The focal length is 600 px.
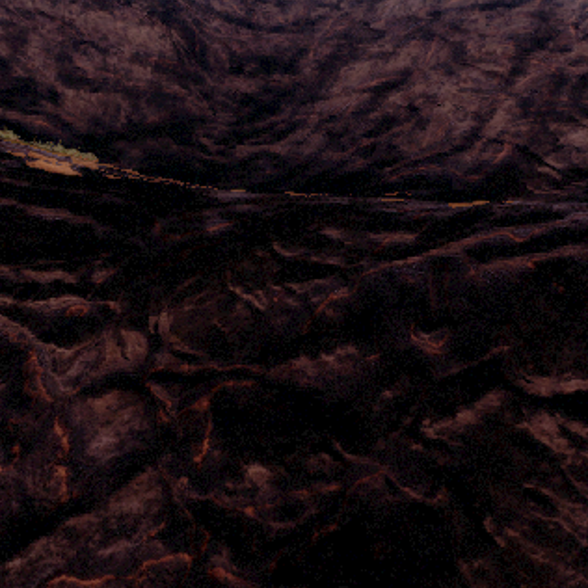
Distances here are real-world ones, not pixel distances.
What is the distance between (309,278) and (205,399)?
3.58 ft

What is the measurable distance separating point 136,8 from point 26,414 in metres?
7.83

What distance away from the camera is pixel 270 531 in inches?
91.8

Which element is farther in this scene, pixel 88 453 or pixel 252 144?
pixel 252 144

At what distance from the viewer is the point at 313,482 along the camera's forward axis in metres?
2.53

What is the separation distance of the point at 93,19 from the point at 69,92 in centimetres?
162

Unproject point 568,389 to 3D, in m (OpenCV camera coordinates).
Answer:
(1.27, 0.44, 2.93)

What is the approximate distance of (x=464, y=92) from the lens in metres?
7.30

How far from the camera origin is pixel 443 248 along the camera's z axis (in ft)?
12.2

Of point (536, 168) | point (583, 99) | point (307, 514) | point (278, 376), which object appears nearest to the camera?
point (307, 514)

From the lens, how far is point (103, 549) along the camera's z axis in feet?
7.14

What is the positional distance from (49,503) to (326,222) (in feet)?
8.55

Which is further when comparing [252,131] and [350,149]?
[252,131]

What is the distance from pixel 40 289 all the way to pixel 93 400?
34.8 inches

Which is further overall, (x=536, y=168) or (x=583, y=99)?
(x=583, y=99)

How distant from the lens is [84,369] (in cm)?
285

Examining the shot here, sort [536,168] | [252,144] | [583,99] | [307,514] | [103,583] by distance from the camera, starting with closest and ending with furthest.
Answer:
1. [103,583]
2. [307,514]
3. [536,168]
4. [583,99]
5. [252,144]

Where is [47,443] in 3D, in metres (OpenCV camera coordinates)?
(-1.06, 0.64, 2.48)

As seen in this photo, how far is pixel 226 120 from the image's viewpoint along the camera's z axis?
826 cm

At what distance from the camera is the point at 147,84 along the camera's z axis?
316 inches

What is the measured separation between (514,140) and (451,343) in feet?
13.4

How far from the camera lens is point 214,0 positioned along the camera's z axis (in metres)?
9.37

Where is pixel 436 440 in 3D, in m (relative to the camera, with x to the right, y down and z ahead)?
(0.62, 0.65, 2.75)
